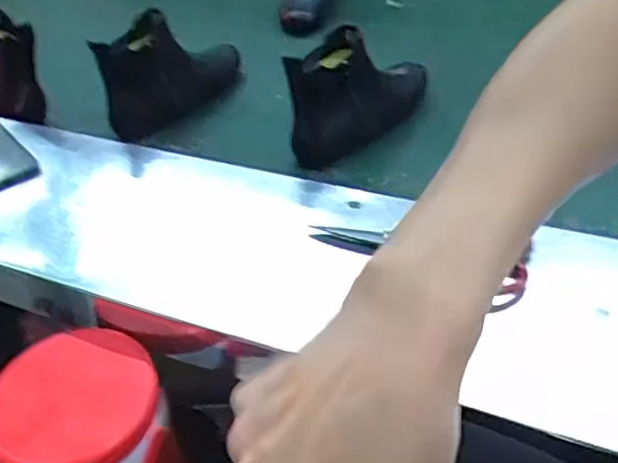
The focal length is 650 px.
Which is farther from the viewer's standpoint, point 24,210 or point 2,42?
point 2,42

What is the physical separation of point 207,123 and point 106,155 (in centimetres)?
17.7

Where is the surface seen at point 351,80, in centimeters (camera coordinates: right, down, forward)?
(5.0, -17.7, 76.3)

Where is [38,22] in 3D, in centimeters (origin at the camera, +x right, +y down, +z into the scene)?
(-69.9, -53.9, 165.7)

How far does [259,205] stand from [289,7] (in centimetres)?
50.7

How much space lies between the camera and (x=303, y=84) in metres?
0.72

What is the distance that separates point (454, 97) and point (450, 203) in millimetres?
1261

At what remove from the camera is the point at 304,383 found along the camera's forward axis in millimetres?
230

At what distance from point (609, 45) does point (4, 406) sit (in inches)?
19.18

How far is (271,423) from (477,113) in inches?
5.88

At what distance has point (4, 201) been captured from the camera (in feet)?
2.29

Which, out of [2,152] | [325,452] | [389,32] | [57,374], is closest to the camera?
[325,452]

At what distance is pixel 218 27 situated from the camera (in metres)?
1.43

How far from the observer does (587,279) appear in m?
0.63

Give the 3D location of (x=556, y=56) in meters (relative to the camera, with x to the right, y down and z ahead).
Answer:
(0.109, -0.077, 0.291)

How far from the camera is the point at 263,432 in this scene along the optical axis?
0.737ft

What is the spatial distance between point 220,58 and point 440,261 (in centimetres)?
80.5

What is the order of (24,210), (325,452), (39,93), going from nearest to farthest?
(325,452), (24,210), (39,93)

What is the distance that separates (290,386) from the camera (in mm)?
233

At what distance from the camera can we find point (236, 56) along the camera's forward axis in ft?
3.26

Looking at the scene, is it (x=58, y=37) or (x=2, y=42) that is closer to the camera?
(x=2, y=42)

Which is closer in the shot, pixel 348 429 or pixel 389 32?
pixel 348 429

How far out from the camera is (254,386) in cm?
24.6
